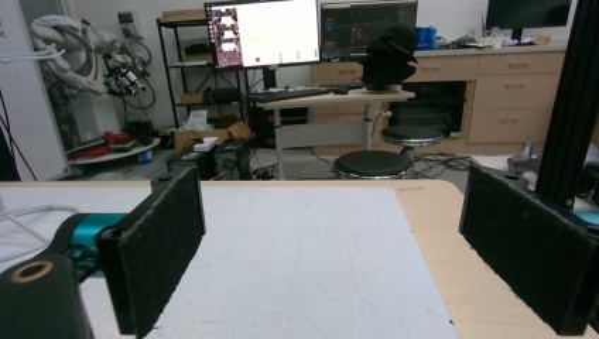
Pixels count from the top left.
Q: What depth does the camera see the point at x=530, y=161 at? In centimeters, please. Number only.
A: 203.8
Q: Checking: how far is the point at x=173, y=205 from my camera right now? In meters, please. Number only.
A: 0.082
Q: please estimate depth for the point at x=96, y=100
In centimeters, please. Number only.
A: 272.1
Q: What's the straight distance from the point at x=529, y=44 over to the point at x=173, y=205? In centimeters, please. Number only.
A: 330.1
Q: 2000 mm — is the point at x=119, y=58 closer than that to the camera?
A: nope
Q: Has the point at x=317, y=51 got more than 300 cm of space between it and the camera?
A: nope
